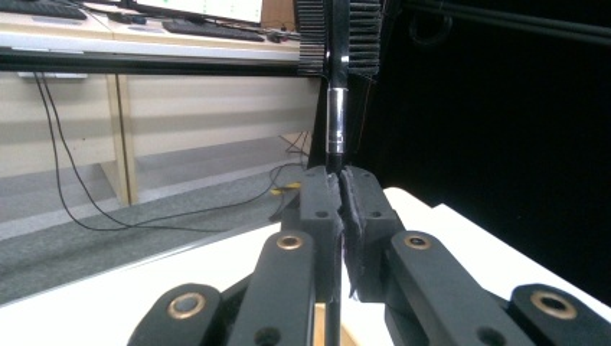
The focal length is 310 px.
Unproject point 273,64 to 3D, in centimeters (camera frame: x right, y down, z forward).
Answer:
(-11.3, -37.4, 107.1)

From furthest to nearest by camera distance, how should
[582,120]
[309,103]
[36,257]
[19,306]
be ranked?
1. [309,103]
2. [36,257]
3. [582,120]
4. [19,306]

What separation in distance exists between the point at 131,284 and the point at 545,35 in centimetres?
118.6

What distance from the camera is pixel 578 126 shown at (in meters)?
0.87

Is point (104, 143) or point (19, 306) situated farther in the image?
point (104, 143)

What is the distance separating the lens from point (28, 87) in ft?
3.19

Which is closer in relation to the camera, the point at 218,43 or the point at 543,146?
the point at 543,146

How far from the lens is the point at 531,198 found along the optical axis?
99.7 cm

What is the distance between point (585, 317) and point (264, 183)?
1.77m

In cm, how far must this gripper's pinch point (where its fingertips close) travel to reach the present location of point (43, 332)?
32.4

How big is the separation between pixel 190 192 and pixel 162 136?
35.0cm

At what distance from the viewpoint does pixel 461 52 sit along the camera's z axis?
1093 mm

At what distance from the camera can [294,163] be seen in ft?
6.79

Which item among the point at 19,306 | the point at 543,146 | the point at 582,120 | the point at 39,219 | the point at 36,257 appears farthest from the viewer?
the point at 39,219

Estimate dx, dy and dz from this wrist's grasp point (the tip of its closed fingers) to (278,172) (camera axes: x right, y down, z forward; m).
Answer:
(-0.177, -0.013, 1.818)

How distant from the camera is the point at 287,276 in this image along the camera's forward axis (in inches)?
2.36

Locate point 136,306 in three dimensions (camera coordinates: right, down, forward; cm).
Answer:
(-17.2, 13.5, 31.3)

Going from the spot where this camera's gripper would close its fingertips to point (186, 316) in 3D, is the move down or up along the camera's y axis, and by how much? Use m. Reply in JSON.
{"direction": "down", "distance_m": 0.017}

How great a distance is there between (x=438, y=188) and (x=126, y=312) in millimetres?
1179

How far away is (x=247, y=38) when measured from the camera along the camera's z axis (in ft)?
4.69

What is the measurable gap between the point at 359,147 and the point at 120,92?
104.0cm

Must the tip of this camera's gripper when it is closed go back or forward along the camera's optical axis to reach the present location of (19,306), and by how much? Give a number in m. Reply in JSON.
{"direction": "forward", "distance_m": 0.183}

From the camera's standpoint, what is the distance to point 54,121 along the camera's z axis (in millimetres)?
1053

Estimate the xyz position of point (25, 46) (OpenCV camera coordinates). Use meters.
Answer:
(-0.616, -0.277, 0.681)

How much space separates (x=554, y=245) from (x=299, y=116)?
1300 mm

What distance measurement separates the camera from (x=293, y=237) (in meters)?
0.07

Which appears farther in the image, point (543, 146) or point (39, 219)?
point (39, 219)
